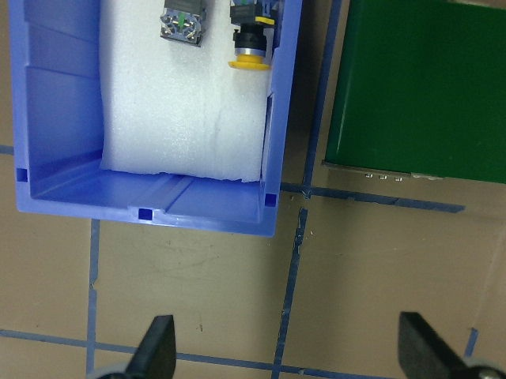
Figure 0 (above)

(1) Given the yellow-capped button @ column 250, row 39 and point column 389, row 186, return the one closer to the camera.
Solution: It looks like the yellow-capped button @ column 250, row 39 is nearer.
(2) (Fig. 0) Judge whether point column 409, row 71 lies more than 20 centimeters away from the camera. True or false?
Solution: true
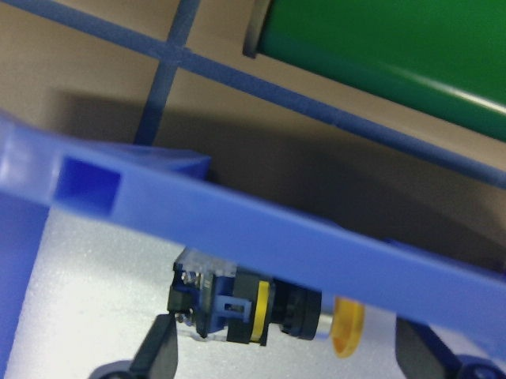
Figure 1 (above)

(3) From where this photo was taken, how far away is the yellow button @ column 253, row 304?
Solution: It's about 14.6 centimeters away.
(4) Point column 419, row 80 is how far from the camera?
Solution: It's roughly 13.3 centimeters from the lens.
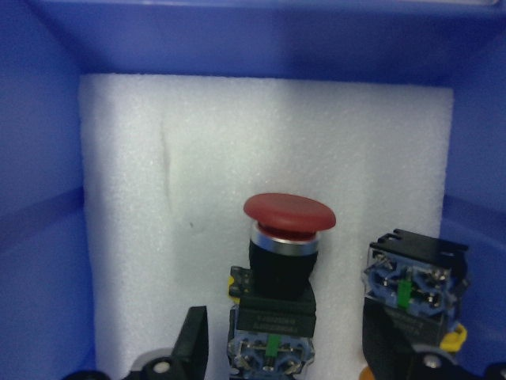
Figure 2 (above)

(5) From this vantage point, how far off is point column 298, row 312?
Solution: 15.3 centimeters.
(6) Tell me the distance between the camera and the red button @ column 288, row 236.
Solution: Close to 14.9 centimeters.
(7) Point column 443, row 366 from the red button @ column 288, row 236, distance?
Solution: I'd say 6.8 centimeters.
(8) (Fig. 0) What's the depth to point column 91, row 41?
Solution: Approximately 35.0 centimeters.
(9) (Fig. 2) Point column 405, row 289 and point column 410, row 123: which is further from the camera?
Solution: Looks like point column 410, row 123.
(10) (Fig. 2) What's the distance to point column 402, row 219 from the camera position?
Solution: I'd say 18.2 centimeters.
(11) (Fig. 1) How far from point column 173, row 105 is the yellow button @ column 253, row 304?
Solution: Roughly 11.3 centimeters in a straight line.
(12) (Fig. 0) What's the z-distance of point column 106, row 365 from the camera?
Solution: That's 47.6 centimeters.
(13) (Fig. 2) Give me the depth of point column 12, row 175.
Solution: Around 12.4 centimeters.
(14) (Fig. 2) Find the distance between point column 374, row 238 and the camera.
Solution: 18.3 centimeters, roughly.
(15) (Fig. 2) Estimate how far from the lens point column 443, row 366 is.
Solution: Approximately 10.4 centimeters.
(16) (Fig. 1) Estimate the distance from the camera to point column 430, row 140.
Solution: 20.2 centimeters from the camera.
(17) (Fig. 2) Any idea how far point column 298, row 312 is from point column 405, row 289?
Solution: Roughly 4.5 centimeters in a straight line.
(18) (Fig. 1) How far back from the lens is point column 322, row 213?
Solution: The depth is 20.4 centimeters.
